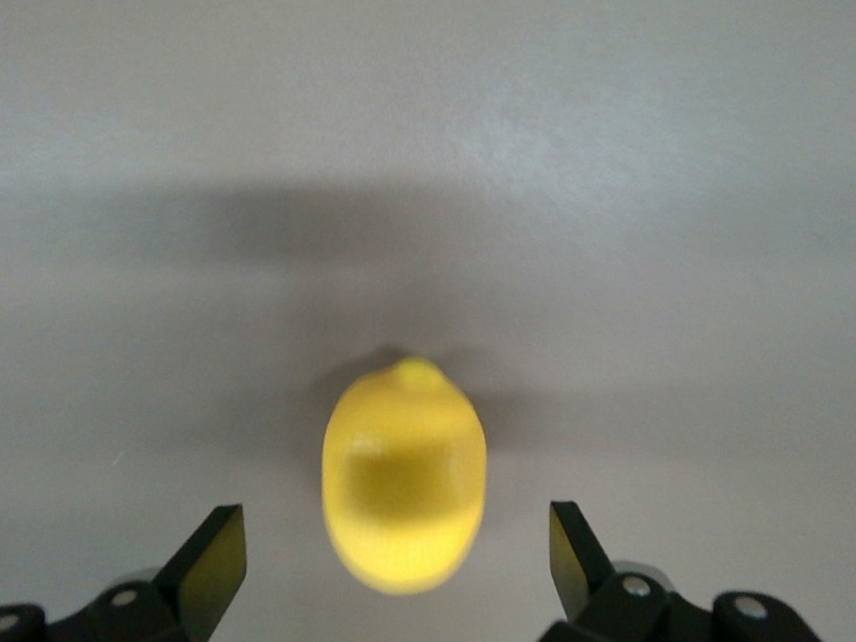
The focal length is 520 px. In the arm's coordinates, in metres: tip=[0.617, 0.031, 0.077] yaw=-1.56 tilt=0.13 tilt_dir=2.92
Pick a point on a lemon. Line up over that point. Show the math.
Lemon: pixel (404, 488)
Spot straight below the gripper: (401, 480)
Error right in the image ≈ 0.001 m
Error up in the image ≈ -0.003 m
Image right, in the arm's axes = (cos(yaw), sin(yaw)) = (cos(-1.56), sin(-1.56)) = (0.011, -1.000)
Image up, in the arm's axes = (-sin(yaw), cos(yaw)) = (1.000, 0.011)
Move = error right × image right + error up × image up = 0.001 × (0.011, -1.000) + (-0.003) × (1.000, 0.011) = (-0.003, -0.001) m
New position = tip + move = (0.617, 0.031) + (-0.003, -0.001) = (0.614, 0.030) m
Length of the move = √((-0.003)² + (-0.001)²) = 0.003 m
Lined up before the move (within 0.02 m)? 0.003 < 0.02, so yes
